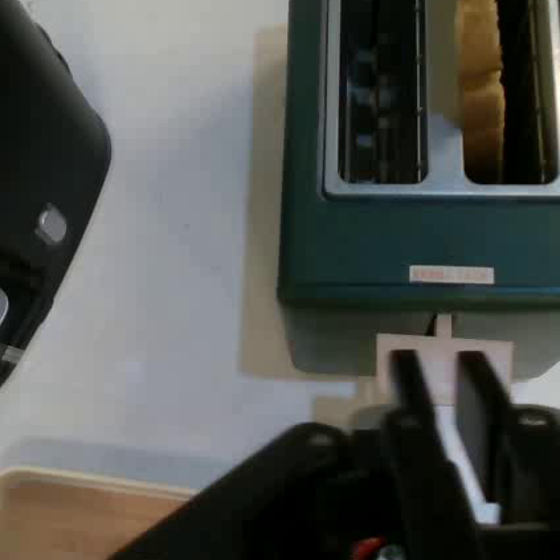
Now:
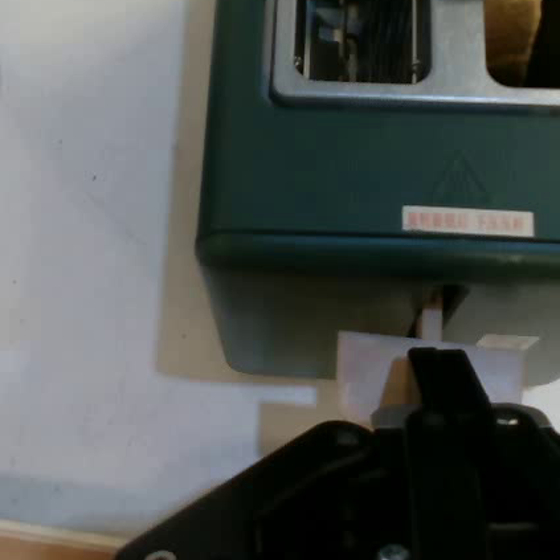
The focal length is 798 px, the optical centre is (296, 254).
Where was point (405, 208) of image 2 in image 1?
[411, 267]
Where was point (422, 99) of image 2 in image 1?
[423, 194]
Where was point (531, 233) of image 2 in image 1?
[492, 281]
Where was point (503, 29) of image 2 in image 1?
[477, 142]
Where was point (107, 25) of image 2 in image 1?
[194, 105]
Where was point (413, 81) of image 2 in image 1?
[418, 179]
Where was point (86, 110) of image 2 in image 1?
[180, 173]
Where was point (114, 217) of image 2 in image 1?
[204, 256]
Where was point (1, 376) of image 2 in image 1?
[127, 378]
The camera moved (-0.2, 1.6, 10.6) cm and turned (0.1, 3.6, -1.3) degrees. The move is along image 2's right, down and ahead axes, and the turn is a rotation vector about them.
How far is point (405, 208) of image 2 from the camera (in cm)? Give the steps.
Same point in image 1: (411, 267)
Lens distortion: small
Corrected for the turn = (411, 267) rotated by (-0.1, -3.6, 1.3) degrees = (360, 270)
Shift in y = 270 − 208 = 62 px
Pixels from centre = 270 − 254 = 16 px
Depth = (focal length × move down − pixels from centre × move ahead) ÷ shift = (798 × 1.6 − 16 × 10.6) ÷ 62 = (1276.8 − 169.6) ÷ 62 = 1107.2 ÷ 62 = 17.9 cm
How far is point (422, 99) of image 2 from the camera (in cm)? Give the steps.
Same point in image 1: (423, 194)
Lens distortion: small
Corrected for the turn = (423, 194) rotated by (-0.1, -3.6, 1.3) degrees = (373, 198)
Shift in y = 198 − 99 = 99 px
Pixels from centre = 198 − 254 = -56 px
Depth = (focal length × move down − pixels from centre × move ahead) ÷ shift = (798 × 1.6 − (-56) × 10.6) ÷ 99 = (1276.8 − (-593.6)) ÷ 99 = 1870.4 ÷ 99 = 18.9 cm
